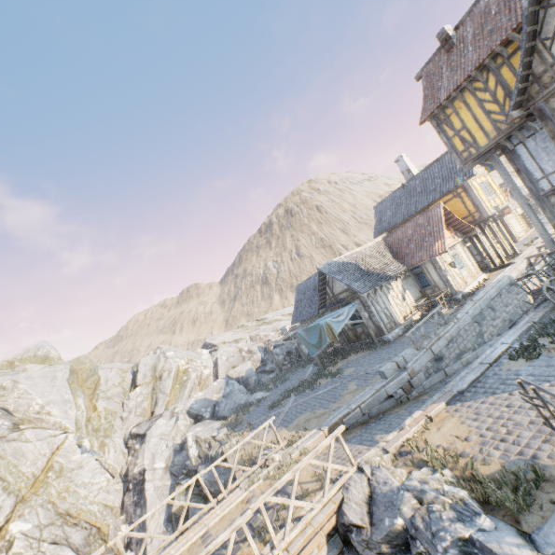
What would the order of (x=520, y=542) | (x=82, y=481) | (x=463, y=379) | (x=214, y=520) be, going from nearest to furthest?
1. (x=520, y=542)
2. (x=214, y=520)
3. (x=463, y=379)
4. (x=82, y=481)

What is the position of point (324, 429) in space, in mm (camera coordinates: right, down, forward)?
(1756, 5706, 11230)

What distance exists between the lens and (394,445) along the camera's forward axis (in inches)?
319

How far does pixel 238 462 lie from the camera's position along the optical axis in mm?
12774

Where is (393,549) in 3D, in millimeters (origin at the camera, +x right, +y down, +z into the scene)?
(2257, 5309, 5841)

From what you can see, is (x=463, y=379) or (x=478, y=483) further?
(x=463, y=379)

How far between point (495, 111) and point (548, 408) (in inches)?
523

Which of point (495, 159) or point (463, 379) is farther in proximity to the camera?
point (495, 159)

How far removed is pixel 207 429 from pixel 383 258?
17038mm

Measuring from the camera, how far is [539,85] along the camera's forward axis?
33.0 ft

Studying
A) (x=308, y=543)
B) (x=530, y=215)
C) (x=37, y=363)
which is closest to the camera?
(x=308, y=543)

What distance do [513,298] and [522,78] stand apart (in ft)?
45.3

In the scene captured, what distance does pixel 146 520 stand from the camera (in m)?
17.3

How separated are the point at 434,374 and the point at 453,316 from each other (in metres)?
4.48

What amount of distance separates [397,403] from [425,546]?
7.50m

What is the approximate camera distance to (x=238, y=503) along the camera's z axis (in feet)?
30.8

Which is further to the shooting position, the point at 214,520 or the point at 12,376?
the point at 12,376

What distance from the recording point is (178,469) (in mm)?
19606

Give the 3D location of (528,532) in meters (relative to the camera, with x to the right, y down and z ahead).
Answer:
(3.84, 3.89, 4.59)

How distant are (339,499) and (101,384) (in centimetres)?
2550

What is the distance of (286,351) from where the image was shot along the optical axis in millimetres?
29456

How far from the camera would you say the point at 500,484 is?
220 inches

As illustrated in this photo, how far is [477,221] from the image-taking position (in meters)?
22.4
